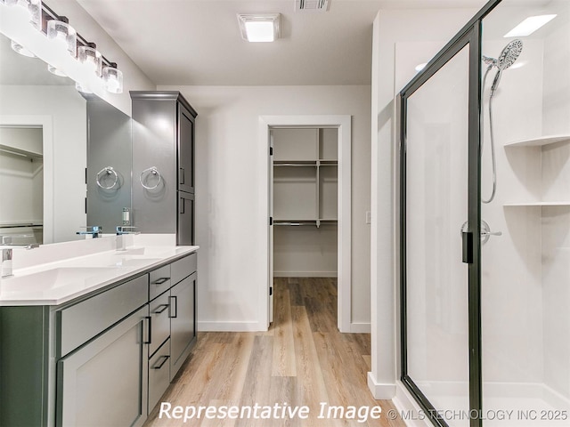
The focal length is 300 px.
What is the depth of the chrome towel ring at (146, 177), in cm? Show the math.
Endpoints: (150, 167), (150, 190)
True size: about 19.5 cm
Size in pixels = 190 - 167 = 23 px
Depth = focal length * true size / size in pixels = 300 * 19.5 / 23 = 254.3 cm
